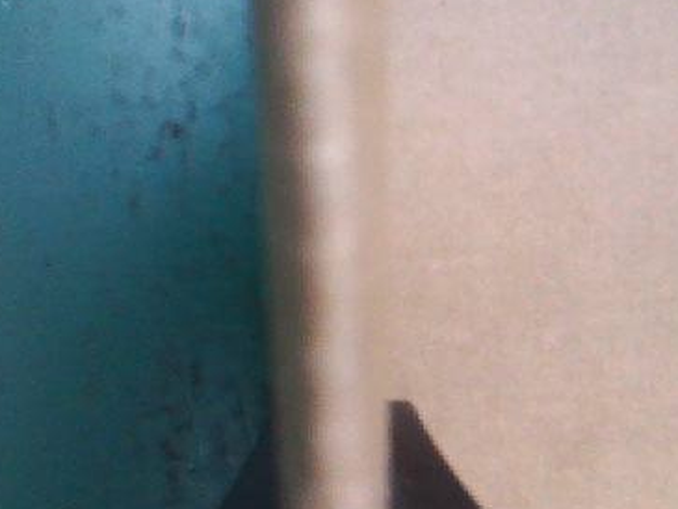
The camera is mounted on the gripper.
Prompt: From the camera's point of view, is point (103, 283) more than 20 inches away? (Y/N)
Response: N

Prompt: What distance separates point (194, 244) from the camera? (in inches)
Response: 8.4 inches

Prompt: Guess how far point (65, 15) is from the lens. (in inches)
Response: 8.1 inches

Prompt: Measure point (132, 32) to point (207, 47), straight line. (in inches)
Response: 0.7 inches

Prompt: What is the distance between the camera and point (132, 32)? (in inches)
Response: 8.2 inches

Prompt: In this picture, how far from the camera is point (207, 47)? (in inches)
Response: 8.2 inches

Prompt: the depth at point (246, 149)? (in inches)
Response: 8.4 inches

